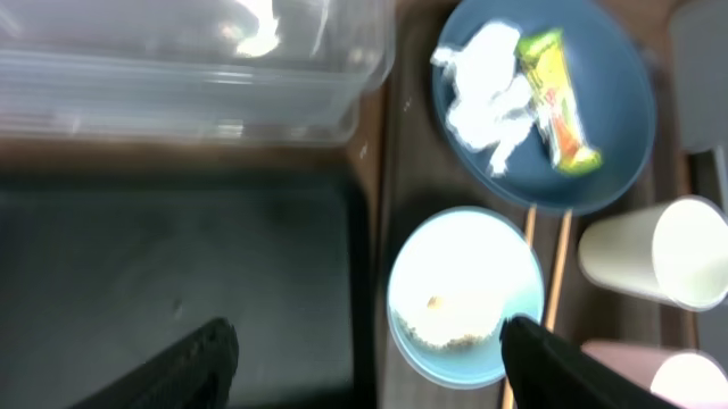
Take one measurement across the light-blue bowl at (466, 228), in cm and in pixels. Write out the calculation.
True span ≈ 12.7 cm
Edges: (415, 369), (511, 224)
Span in pixels = √((511 − 415)² + (369 − 224)²) = 174 px
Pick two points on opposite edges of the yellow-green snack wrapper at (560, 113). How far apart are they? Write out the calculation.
True span ≈ 13.2 cm
Edges: (536, 35), (579, 174)
Span in pixels = √((579 − 536)² + (174 − 35)²) = 145 px
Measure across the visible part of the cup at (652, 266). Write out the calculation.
True span ≈ 6.9 cm
Edges: (652, 207), (652, 299)
Span in pixels = 299 − 207 = 92 px
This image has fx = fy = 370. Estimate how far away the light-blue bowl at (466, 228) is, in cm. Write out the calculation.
Depth = focal length × true span ÷ span in pixels = 370 × 12.7 ÷ 174 = 27.0 cm
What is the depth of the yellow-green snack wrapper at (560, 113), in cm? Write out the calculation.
Depth = focal length × true span ÷ span in pixels = 370 × 13.2 ÷ 145 = 33.7 cm
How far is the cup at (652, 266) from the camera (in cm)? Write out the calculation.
Depth = focal length × true span ÷ span in pixels = 370 × 6.9 ÷ 92 = 27.8 cm
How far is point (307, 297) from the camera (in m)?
0.281
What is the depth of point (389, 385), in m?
0.287
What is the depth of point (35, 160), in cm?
25.1
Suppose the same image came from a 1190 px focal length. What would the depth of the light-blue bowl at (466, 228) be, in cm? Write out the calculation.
Depth = focal length × true span ÷ span in pixels = 1190 × 12.7 ÷ 174 = 86.9 cm
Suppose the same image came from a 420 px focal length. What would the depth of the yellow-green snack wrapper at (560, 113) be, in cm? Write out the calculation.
Depth = focal length × true span ÷ span in pixels = 420 × 13.2 ÷ 145 = 38.2 cm
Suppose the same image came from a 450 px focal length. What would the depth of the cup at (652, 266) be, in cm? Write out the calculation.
Depth = focal length × true span ÷ span in pixels = 450 × 6.9 ÷ 92 = 33.8 cm
